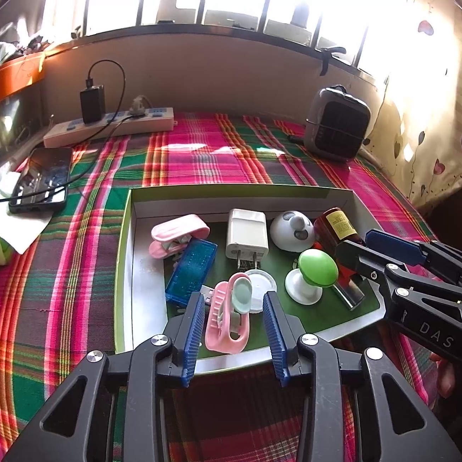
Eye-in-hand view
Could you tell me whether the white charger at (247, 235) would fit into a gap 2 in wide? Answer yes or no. Yes.
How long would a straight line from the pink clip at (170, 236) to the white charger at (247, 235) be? 2.4 in.
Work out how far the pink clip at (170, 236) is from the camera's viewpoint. 6.1 in.
